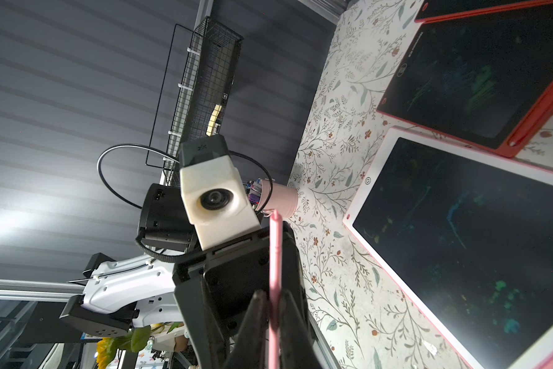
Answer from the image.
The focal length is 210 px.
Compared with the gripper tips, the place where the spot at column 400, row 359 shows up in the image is lower.
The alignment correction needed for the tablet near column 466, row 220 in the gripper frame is 21.7 centimeters right and 5.4 centimeters down.
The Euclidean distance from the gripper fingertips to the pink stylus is 3.8 centimeters.
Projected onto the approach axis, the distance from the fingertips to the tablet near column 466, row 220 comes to 13.3 centimeters.
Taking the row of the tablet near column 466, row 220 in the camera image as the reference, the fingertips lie below it.
